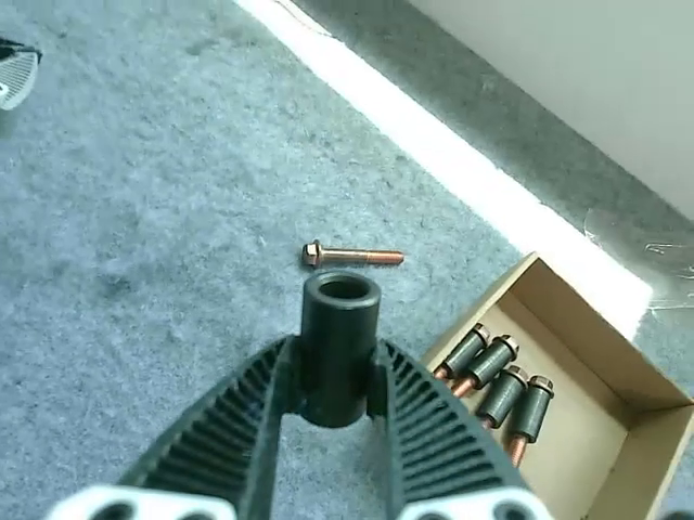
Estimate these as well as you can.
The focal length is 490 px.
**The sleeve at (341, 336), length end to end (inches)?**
I'd guess 1.6 inches.

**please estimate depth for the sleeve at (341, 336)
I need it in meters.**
It's about 0.117 meters away.

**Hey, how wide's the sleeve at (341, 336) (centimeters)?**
About 1.8 centimeters, judging by the image.

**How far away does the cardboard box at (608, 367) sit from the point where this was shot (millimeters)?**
361 millimeters from the camera.

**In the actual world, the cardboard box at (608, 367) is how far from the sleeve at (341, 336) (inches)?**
I get 12.3 inches.

